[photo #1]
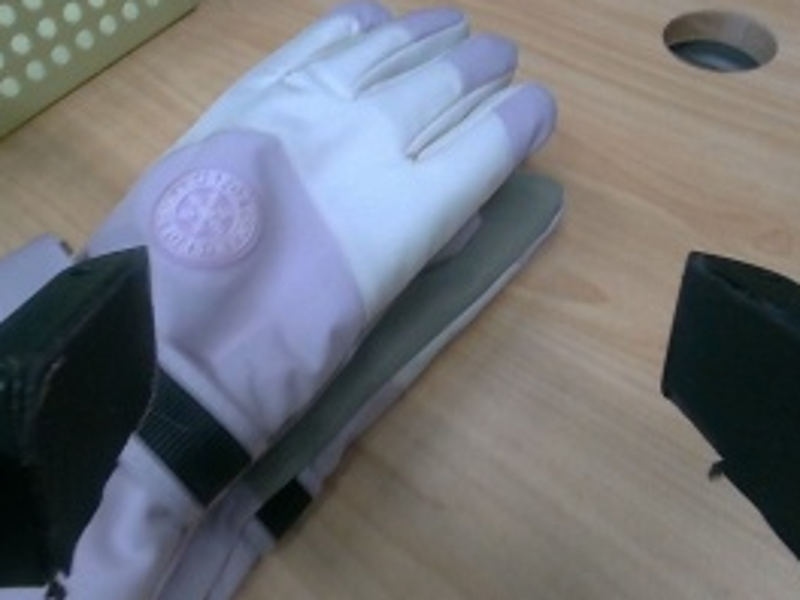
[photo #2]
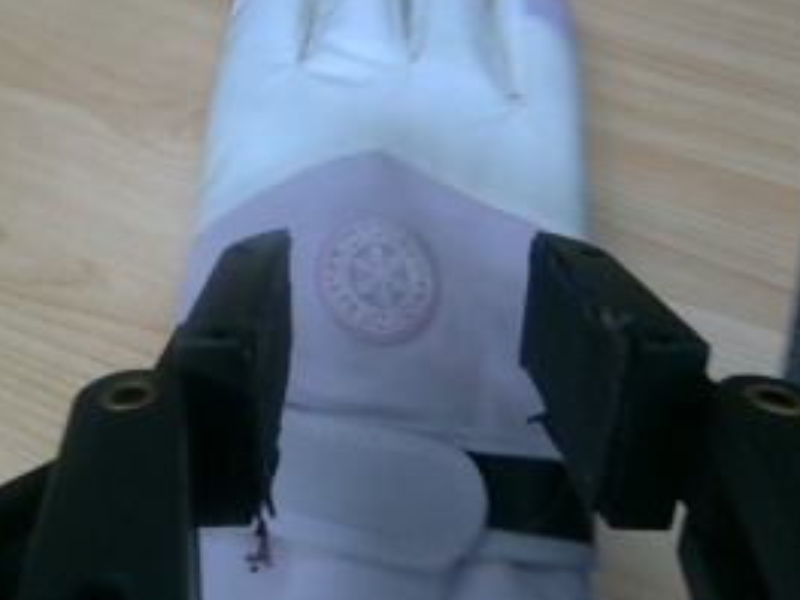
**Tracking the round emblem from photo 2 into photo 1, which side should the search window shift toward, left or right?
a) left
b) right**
a

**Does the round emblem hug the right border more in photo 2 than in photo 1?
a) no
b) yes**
b

